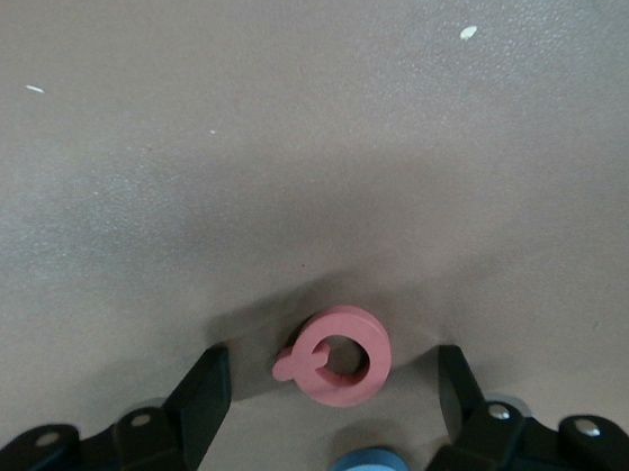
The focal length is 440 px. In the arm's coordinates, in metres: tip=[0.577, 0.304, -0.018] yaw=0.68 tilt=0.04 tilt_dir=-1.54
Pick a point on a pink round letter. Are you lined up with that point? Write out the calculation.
Pink round letter: at (339, 356)
Spot straight below the gripper: (333, 361)
Gap right in the image ≈ 0.003 m
Gap up in the image ≈ 0.010 m
Image right, in the arm's axes = (cos(yaw), sin(yaw)) = (cos(0.68), sin(0.68)) = (0.778, 0.629)
Image up, in the arm's axes = (-sin(yaw), cos(yaw)) = (-0.629, 0.778)
Move = gap right × image right + gap up × image up = 0.003 × (0.778, 0.629) + 0.010 × (-0.629, 0.778) = (-0.004, 0.010) m
Target = tip + move = (0.577, 0.304) + (-0.004, 0.010) = (0.573, 0.314) m
Distance to move = √((-0.004)² + 0.010²) = 0.011 m
Lined up (within 0.02 m)? 0.011 < 0.02, so yes
